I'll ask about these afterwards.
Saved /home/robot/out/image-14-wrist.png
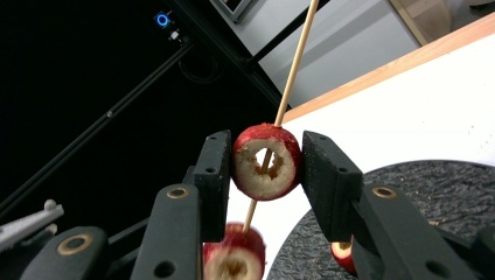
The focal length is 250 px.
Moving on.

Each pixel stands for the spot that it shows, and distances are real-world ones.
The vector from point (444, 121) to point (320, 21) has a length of 1.23 m.
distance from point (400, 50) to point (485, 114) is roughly 1.23 m
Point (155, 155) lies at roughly 1.22 m from the camera.
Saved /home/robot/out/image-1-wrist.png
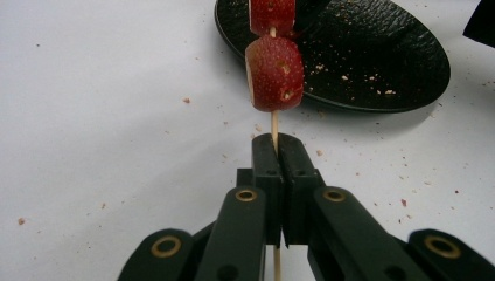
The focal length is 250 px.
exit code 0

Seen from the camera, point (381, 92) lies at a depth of 0.19 m.
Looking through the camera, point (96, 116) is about 0.16 m away.
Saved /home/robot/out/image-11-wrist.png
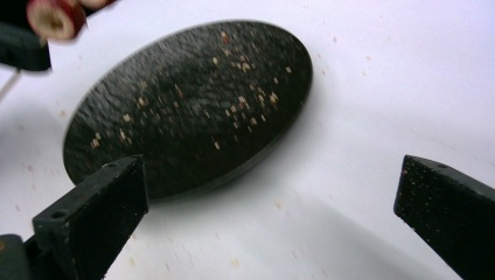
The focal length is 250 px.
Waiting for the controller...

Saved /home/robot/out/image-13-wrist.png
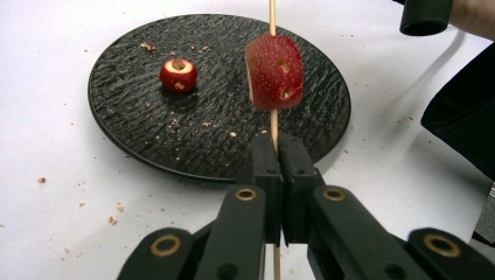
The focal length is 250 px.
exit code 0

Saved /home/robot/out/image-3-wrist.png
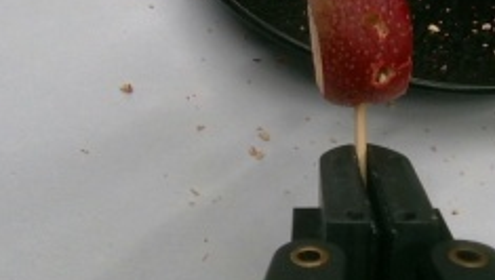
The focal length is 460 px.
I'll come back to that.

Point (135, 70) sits 0.18 m from the camera.
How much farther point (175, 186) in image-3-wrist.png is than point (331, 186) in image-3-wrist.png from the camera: 0.06 m.
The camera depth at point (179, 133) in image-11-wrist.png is 0.19 m.
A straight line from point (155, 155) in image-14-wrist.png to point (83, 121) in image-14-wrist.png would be 0.33 m long.
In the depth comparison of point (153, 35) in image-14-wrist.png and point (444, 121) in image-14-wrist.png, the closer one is point (444, 121) in image-14-wrist.png.
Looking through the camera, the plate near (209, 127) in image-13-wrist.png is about 0.19 m away.
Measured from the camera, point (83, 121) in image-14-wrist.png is 1.07 m away.
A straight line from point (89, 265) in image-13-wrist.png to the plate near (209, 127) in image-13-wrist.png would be 0.11 m long.
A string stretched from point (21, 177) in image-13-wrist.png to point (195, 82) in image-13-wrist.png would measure 0.13 m.
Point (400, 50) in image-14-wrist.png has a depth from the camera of 1.23 m.
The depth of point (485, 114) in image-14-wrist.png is 0.21 m.
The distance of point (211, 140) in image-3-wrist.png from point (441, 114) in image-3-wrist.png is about 0.09 m.
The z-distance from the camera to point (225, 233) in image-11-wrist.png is 0.15 m.
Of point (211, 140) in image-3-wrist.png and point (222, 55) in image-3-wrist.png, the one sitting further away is point (222, 55) in image-3-wrist.png.
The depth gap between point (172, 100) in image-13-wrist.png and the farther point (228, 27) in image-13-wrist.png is 0.07 m.
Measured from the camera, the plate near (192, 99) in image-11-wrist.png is 0.22 m away.
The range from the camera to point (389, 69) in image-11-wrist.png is 0.19 m.
